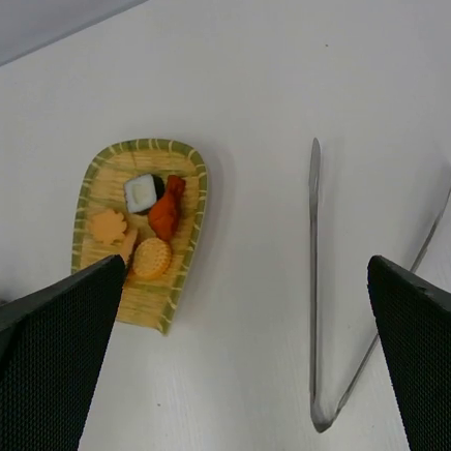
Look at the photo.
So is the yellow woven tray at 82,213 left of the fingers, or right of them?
Left.

